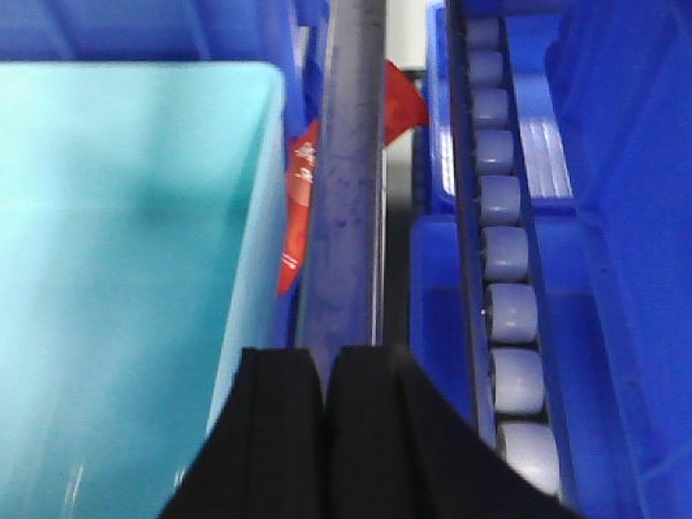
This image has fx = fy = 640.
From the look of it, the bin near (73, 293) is 327 mm from the camera.
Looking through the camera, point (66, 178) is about 334 mm away.
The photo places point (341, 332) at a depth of 304 mm.
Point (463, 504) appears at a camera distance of 73 mm.
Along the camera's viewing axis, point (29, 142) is 314 mm out.
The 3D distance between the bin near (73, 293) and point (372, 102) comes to 204 mm.
